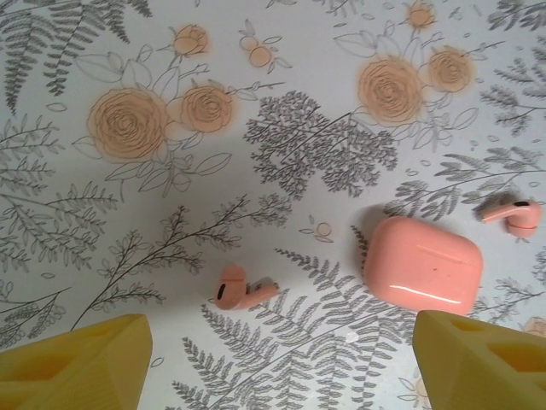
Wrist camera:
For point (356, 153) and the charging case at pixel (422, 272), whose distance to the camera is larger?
Point (356, 153)

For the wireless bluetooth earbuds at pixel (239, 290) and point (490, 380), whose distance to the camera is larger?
The wireless bluetooth earbuds at pixel (239, 290)

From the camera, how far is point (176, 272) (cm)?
16.7 cm

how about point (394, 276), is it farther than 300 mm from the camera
No

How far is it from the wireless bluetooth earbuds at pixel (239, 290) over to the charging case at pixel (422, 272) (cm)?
9.0 cm

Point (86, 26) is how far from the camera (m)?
0.176 m

